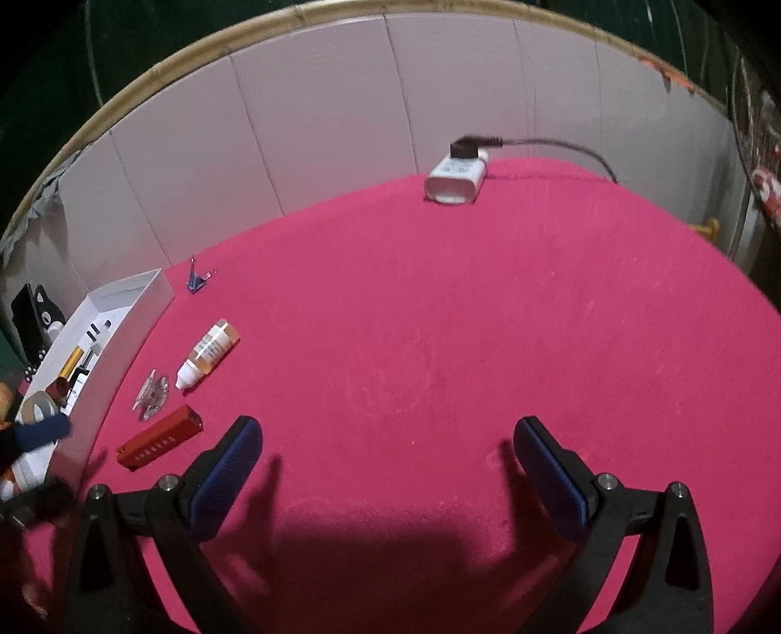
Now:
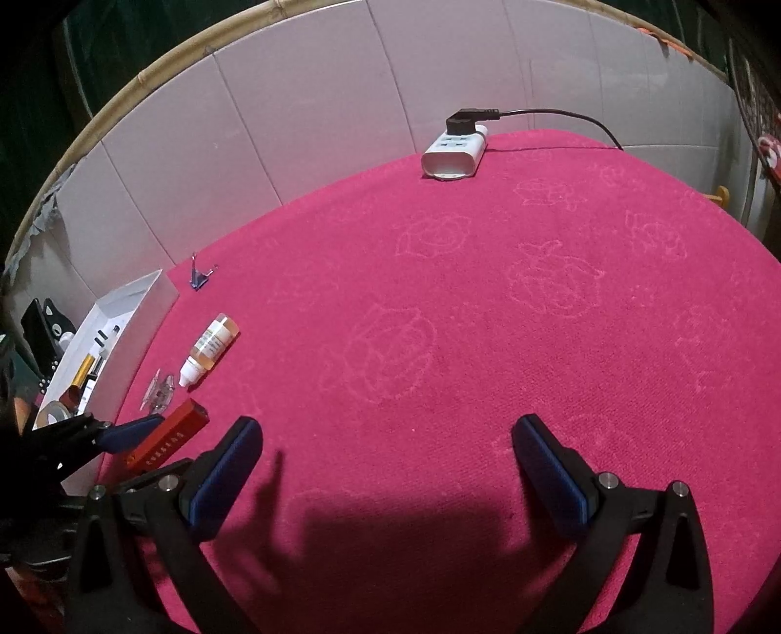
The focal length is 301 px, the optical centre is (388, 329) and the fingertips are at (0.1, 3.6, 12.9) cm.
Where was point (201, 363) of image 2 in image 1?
[199, 366]
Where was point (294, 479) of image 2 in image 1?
[294, 485]
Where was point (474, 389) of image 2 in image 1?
[470, 408]
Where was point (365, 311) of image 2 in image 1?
[367, 329]
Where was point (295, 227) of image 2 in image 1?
[296, 239]
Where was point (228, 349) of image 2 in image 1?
[227, 356]
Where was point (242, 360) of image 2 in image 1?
[241, 367]
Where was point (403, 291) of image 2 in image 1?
[405, 313]
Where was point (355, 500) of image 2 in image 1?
[356, 508]
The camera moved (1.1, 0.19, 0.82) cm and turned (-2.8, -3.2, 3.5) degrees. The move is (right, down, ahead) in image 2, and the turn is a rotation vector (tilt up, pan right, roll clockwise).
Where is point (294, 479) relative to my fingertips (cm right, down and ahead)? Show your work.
Same point in image 1: (294, 485)
Lens distortion: large, but it mostly cancels out here
Corrected for the turn = (294, 485) rotated by (2.8, 3.2, -3.5) degrees = (323, 469)
Shift in x = 323 - 294 = 29 px
Pixels from centre = 323 - 388 = -65 px
Depth = (focal length * move right - pixels from centre * move ahead) / shift = (301 * 1.1 - (-65) * 0.82) / 29 = (331.1 - (-53.3)) / 29 = 384.4 / 29 = 13.3 cm
Right of the camera ~ -4.7 cm
Down from the camera ~ 7.6 cm
Offset = (right, down, depth) - fingertips = (-4.7, 7.6, 13.3) - (0.1, 3.6, 12.9) = (-4.8, 4.0, 0.4) cm
Between the fingers? no
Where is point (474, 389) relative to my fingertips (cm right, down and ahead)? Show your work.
Same point in image 1: (470, 408)
Lens distortion: small
Corrected for the turn = (470, 408) rotated by (2.8, 3.2, -3.5) degrees = (492, 388)
Shift in x = 492 - 474 = 18 px
Pixels from centre = 492 - 388 = 104 px
Depth = (focal length * move right - pixels from centre * move ahead) / shift = (301 * 1.1 - 104 * 0.82) / 18 = (331.1 - 85.28) / 18 = 245.82 / 18 = 13.7 cm
Right of the camera ~ 4.1 cm
Down from the camera ~ 2.8 cm
Offset = (right, down, depth) - fingertips = (4.1, 2.8, 13.7) - (0.1, 3.6, 12.9) = (4.0, -0.8, 0.8) cm
Between the fingers? maybe
